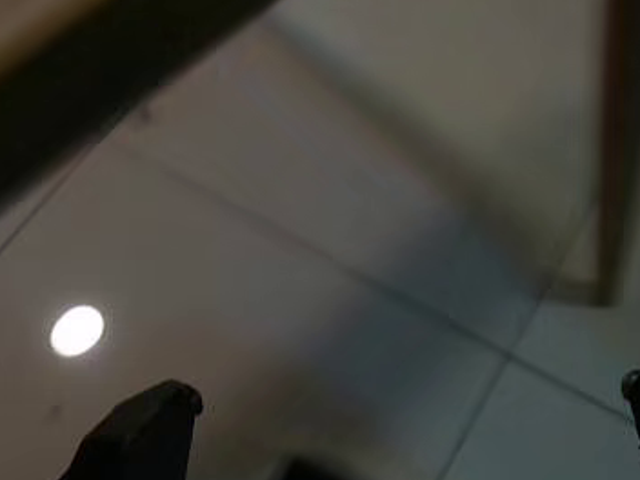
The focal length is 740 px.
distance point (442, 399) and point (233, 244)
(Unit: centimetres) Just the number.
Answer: 31.0
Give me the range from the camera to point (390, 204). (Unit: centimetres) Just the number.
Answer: 94.3
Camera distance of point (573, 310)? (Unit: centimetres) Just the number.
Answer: 86.6
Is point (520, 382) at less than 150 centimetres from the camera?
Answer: yes
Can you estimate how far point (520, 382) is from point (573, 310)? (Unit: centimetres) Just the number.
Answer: 11.3
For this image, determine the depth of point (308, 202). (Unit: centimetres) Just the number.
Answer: 94.4
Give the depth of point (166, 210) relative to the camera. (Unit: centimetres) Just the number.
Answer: 91.9
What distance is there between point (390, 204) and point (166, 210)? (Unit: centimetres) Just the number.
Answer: 27.7
